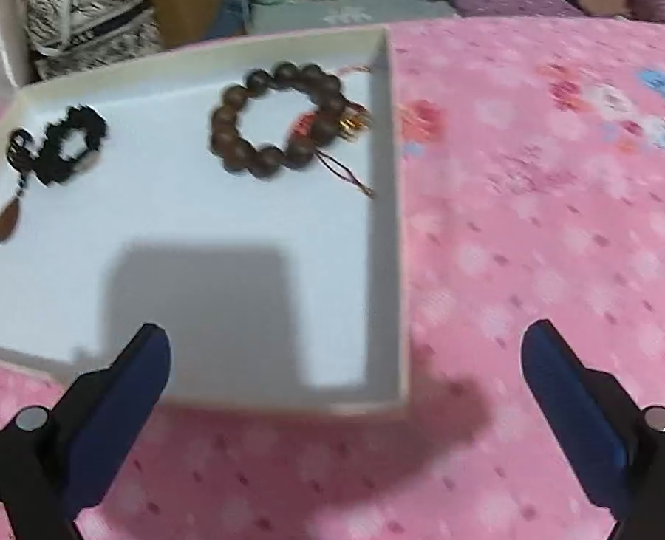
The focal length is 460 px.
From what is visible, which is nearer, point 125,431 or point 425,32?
point 125,431

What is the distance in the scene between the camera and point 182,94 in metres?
0.315

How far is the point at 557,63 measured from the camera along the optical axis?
262 millimetres

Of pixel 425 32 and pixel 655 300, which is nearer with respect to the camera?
pixel 655 300

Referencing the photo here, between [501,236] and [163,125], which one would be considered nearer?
[501,236]

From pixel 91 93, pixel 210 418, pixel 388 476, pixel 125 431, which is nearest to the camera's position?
pixel 125 431

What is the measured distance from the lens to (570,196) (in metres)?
0.210

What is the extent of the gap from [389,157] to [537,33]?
0.575 feet

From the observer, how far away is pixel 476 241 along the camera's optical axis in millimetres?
213

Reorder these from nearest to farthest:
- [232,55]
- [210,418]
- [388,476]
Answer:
[388,476], [210,418], [232,55]

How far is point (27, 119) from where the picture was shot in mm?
332

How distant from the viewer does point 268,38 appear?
280mm

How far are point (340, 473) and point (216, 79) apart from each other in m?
0.276

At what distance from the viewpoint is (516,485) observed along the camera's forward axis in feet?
0.521

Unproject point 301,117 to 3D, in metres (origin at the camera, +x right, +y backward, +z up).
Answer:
(-0.019, -0.260, 0.090)

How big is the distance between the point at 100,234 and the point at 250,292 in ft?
0.373

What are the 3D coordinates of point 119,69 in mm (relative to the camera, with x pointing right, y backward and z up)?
(-170, -303, 151)

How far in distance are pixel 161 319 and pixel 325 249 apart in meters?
0.093

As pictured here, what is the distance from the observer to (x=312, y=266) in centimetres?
22.7

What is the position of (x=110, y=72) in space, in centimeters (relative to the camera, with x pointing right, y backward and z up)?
(-17.9, -30.6, 15.0)

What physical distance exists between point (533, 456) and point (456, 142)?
172 mm

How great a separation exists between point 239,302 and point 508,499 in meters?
0.154

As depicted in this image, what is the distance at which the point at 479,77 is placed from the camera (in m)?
0.266
